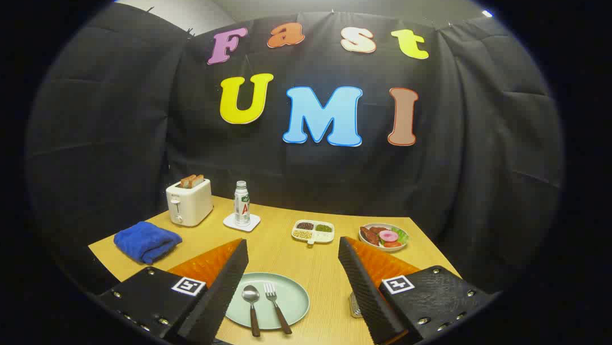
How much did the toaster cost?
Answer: Can't tell from the photo
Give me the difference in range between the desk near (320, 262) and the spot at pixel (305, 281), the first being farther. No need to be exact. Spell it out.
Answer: Four inches
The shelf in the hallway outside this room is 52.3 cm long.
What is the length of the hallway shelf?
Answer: 52.3 cm
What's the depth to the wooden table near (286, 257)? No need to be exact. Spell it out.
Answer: Twenty-one inches
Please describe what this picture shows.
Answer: A two-fingered gripper reaches over a wooden table set with a toaster, a blue cloth, a bottle, dishes of food and a plate with cutlery, in front of a black curtain with colourful letters reading "Fast UMI".
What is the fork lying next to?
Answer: A spoon
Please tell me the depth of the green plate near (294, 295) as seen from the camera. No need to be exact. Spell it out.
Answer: Fourteen inches
